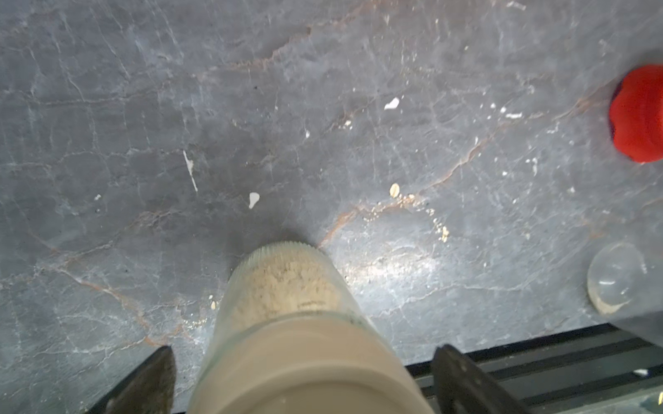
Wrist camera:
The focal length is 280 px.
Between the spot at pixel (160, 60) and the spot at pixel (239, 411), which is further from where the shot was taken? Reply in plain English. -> Measured from the camera, the farther of the spot at pixel (239, 411) and the spot at pixel (160, 60) is the spot at pixel (160, 60).
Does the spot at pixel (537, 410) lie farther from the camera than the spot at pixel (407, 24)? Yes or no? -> Yes.
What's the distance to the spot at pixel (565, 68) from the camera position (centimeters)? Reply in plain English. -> The distance between the lens and the spot at pixel (565, 68) is 23.0 centimeters.
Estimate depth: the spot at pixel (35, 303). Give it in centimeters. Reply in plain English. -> Looking through the camera, the spot at pixel (35, 303) is about 16.0 centimeters away.
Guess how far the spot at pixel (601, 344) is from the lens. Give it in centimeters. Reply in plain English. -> The spot at pixel (601, 344) lies at roughly 27.1 centimeters from the camera.
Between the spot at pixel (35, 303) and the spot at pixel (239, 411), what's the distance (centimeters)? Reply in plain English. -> Straight-line distance, the spot at pixel (35, 303) to the spot at pixel (239, 411): 19.3 centimeters.
